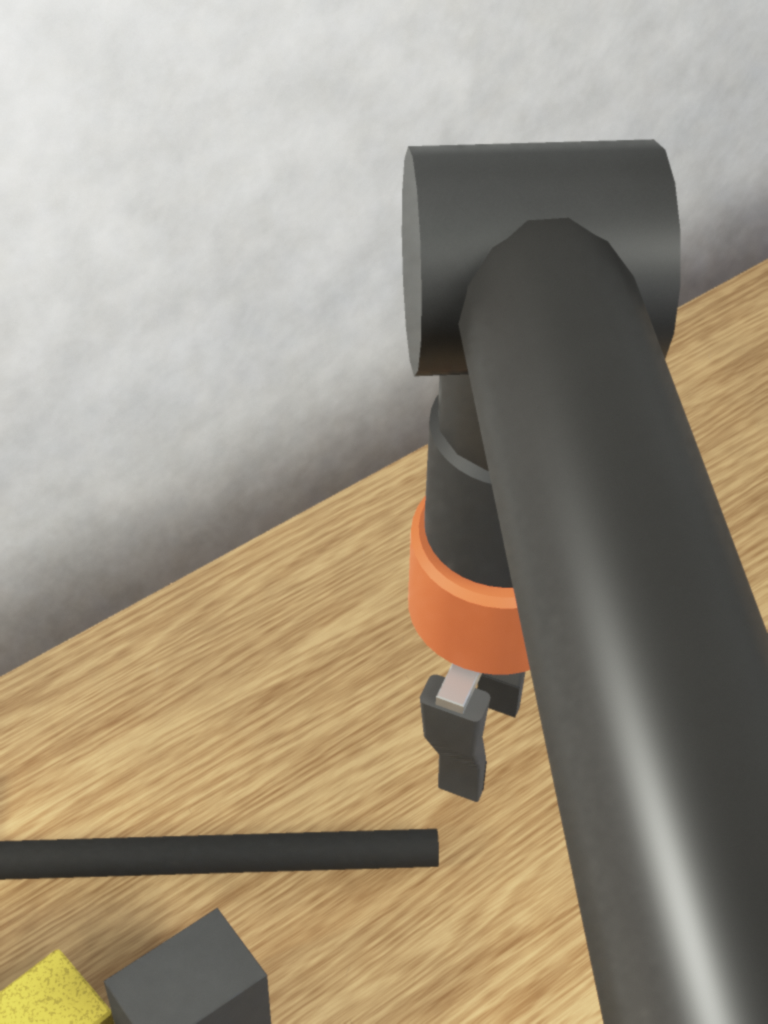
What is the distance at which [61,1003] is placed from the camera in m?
0.976

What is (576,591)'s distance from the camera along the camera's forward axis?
1.142 feet

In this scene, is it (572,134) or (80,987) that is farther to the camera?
(572,134)

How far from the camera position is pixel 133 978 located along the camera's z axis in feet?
3.033

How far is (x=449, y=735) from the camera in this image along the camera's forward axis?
0.619 m

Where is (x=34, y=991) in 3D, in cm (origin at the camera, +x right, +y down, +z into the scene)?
(-21.2, 29.1, 98.1)

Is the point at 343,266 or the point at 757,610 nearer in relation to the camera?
the point at 757,610

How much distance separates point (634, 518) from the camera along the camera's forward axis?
35.8cm

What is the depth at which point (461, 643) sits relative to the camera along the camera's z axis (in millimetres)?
595

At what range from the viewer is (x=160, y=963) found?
93.1 centimetres

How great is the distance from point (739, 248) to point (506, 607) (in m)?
1.383

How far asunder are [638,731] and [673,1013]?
6.0 centimetres

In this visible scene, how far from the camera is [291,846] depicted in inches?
41.49

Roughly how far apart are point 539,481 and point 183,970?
629mm

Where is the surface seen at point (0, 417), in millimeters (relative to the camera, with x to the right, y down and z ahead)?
(-307, -76, 1296)

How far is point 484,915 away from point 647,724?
77.1 cm

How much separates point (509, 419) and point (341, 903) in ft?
2.329

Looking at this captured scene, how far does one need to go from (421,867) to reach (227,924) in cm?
16.6

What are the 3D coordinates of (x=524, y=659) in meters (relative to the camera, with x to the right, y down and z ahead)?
(0.052, 0.055, 0.599)

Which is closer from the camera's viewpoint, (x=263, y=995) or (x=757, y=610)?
(x=757, y=610)

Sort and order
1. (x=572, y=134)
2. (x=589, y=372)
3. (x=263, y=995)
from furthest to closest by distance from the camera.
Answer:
(x=572, y=134) > (x=263, y=995) > (x=589, y=372)

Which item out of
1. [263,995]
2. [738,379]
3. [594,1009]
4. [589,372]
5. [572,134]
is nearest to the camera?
[589,372]

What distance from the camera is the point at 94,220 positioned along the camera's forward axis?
48.22 inches
